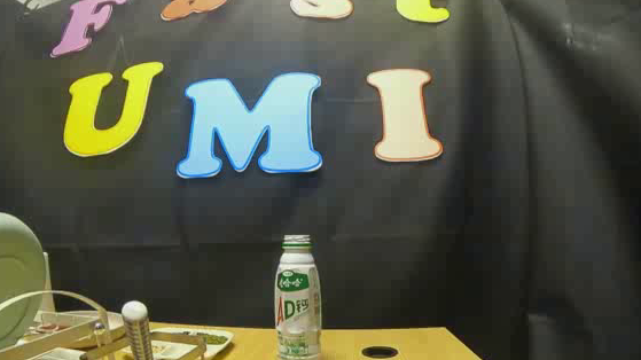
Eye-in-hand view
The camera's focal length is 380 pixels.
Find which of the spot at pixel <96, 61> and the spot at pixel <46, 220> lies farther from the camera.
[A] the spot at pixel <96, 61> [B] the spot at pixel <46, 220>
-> [A]
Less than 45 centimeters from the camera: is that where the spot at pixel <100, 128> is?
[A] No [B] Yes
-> [A]
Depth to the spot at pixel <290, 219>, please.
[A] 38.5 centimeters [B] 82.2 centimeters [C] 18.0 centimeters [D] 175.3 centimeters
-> [B]
